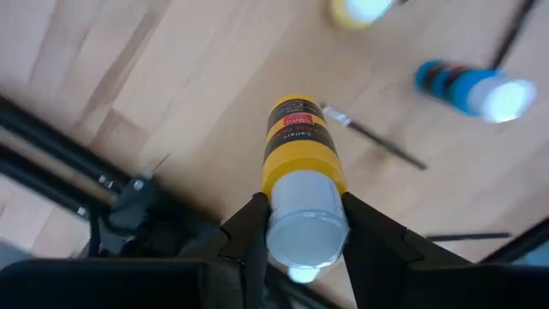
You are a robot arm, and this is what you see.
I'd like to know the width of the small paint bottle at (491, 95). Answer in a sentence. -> The small paint bottle at (491, 95) is approximately 0.03 m in width.
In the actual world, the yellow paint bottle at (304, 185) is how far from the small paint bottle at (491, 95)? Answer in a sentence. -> The estimated distance from the small paint bottle at (491, 95) to the yellow paint bottle at (304, 185) is 0.16 m.
